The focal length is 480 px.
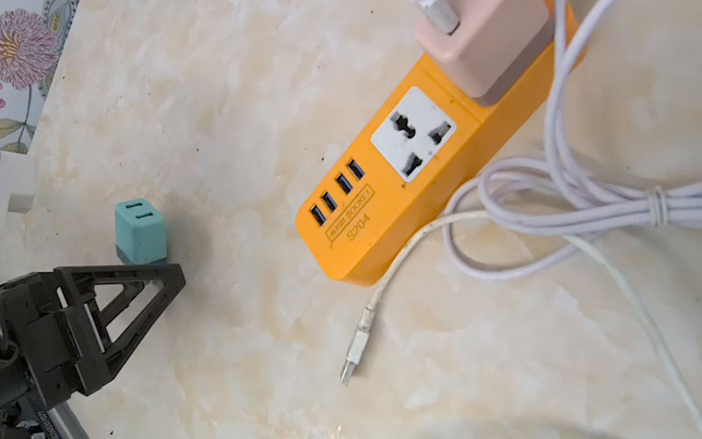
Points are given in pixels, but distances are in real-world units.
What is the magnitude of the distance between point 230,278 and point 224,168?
0.259 ft

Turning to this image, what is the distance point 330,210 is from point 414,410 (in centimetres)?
10.4

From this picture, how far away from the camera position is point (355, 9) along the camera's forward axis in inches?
12.25

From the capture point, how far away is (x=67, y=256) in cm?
47.2

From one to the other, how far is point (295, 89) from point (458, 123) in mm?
142

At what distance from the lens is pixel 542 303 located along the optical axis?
22.0 cm

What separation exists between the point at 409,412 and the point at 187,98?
0.296 m

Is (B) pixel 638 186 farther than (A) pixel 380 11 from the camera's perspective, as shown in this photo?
No

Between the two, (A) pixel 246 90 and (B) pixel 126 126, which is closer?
(A) pixel 246 90

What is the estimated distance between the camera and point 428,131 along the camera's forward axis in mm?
232

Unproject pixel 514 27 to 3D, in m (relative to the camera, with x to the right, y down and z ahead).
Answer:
(0.061, -0.068, 0.188)

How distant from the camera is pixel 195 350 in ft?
1.114

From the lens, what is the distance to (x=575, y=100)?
22.8 cm

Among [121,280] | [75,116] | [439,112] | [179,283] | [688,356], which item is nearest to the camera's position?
[688,356]

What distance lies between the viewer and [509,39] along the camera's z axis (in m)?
0.191

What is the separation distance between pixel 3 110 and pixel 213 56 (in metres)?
0.393

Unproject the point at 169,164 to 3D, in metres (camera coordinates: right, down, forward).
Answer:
(-0.156, -0.043, 0.399)

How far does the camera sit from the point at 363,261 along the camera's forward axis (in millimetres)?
242

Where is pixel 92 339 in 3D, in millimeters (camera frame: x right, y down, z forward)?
(-143, 61, 254)

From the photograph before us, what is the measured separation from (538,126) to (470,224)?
0.053 meters

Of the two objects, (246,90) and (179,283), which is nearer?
(179,283)

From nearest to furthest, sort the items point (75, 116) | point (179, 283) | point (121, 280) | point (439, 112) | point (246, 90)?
point (439, 112) → point (121, 280) → point (179, 283) → point (246, 90) → point (75, 116)

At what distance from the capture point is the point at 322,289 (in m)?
0.286
